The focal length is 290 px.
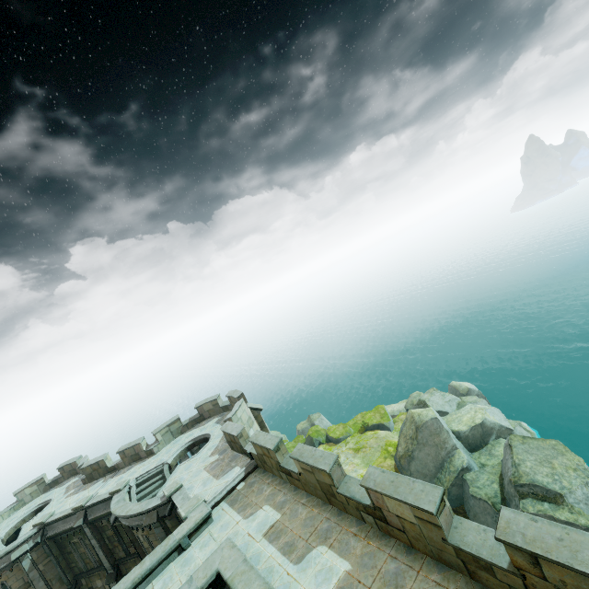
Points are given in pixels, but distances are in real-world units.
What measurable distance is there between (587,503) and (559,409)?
2981cm

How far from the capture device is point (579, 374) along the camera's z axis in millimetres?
40250

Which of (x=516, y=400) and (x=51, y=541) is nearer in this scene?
(x=51, y=541)

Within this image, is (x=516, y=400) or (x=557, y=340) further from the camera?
(x=557, y=340)

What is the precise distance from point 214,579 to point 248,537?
5.63 feet

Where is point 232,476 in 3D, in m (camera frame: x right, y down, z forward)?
(-3.17, 9.27, 15.02)

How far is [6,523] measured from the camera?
24391mm

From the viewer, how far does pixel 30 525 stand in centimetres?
2136

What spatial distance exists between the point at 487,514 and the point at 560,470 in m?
4.85

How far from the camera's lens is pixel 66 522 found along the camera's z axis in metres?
20.3

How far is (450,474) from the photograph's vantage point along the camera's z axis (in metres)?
20.6

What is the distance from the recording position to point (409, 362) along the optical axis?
7262 centimetres

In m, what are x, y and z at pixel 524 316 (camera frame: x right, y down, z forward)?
(55.31, 5.21, 70.94)

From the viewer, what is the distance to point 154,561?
37.5 ft

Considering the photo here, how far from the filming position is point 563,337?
49.0 meters

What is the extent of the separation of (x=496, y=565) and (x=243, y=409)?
16.4 meters

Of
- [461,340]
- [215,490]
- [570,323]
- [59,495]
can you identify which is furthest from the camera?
[461,340]

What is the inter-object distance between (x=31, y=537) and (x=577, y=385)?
193 feet

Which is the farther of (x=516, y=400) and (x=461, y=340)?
(x=461, y=340)

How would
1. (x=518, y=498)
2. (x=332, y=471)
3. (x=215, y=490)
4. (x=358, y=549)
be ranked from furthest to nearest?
(x=518, y=498) → (x=215, y=490) → (x=332, y=471) → (x=358, y=549)

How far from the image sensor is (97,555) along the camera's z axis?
19922mm

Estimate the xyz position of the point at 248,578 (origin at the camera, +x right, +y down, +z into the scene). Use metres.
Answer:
(-1.39, 8.51, 8.83)

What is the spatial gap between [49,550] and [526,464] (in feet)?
103
